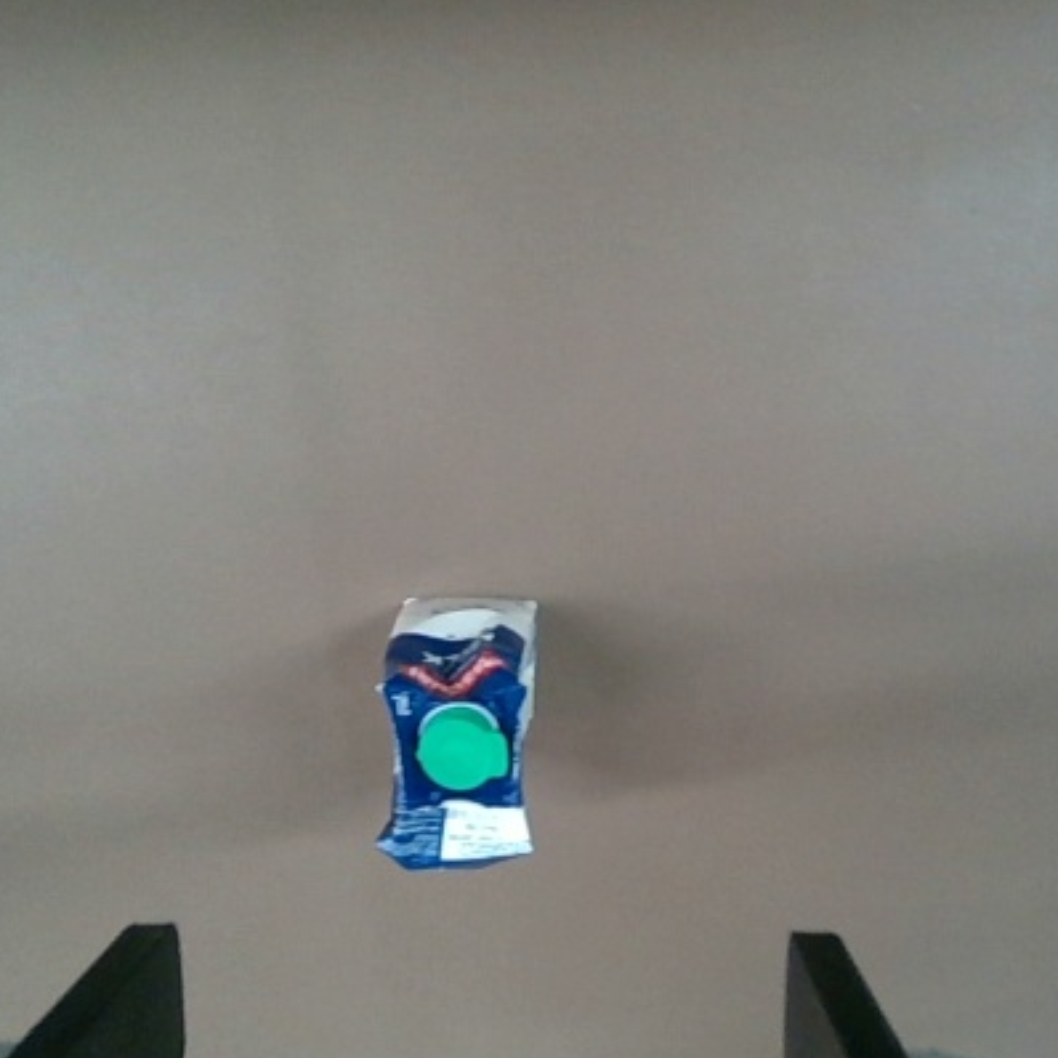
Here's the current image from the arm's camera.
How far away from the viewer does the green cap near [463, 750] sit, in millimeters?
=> 405
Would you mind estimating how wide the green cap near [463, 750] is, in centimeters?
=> 3.4
